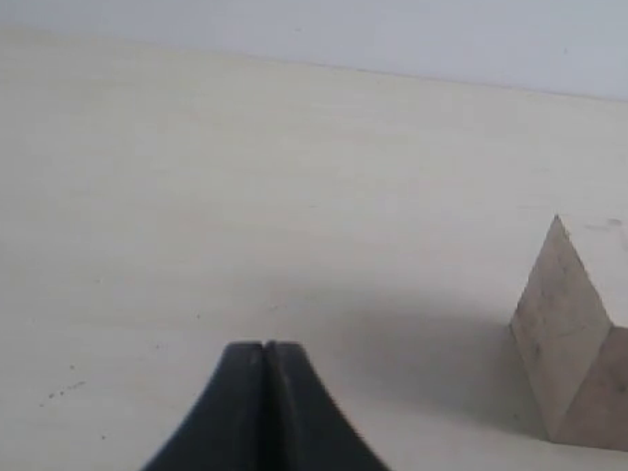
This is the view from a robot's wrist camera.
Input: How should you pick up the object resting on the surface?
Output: Centre it in view, then grip opposite flat sides.
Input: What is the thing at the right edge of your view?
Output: It's a grey-beige block with flat sides and sharp edges, partly cut off by the frame.
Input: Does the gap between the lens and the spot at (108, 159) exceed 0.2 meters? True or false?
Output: True.
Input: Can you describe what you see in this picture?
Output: My dark gripper is over a pale, slightly marked surface, with a grey-beige block partly in view on the right.
